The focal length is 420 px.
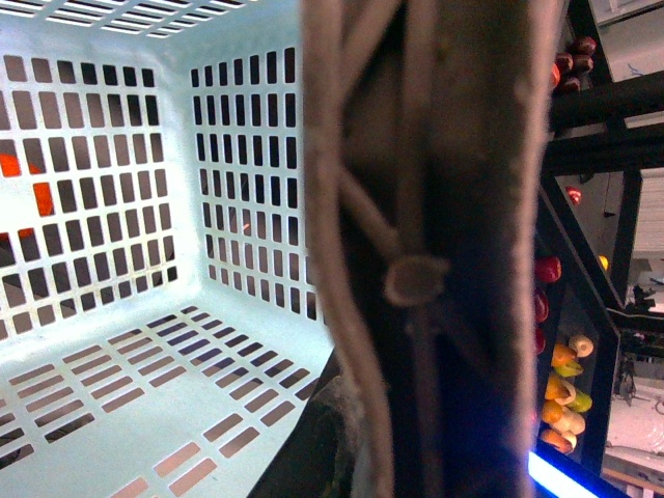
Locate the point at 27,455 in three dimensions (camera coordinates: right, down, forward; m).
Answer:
(-0.163, 0.108, 0.221)

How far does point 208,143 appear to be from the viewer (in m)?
0.317

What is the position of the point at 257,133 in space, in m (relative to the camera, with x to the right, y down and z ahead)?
(-0.051, -0.084, 0.285)

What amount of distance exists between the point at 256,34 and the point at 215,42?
3.3 cm

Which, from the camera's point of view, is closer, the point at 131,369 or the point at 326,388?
the point at 326,388

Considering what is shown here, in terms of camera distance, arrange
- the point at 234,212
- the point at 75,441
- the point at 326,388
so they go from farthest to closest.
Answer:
1. the point at 234,212
2. the point at 75,441
3. the point at 326,388

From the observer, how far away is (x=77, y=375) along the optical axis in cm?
27.1

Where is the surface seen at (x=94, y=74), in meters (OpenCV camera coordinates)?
(-0.156, -0.119, 0.271)

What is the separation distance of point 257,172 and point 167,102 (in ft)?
0.299

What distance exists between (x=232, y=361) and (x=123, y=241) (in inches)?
4.82

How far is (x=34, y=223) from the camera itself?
265 millimetres

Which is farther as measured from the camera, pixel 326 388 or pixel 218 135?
pixel 218 135

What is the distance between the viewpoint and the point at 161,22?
25.1 centimetres

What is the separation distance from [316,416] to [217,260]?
284mm

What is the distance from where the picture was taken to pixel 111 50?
0.272m

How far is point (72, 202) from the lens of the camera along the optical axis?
0.277 m

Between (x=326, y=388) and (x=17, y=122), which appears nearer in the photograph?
(x=326, y=388)

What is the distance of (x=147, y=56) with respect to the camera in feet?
0.952

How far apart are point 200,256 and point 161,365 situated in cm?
10.3

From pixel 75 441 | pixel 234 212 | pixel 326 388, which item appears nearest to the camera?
pixel 326 388

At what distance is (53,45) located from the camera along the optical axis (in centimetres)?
24.8

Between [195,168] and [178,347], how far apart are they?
13.9 cm

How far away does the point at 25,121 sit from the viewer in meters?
0.251
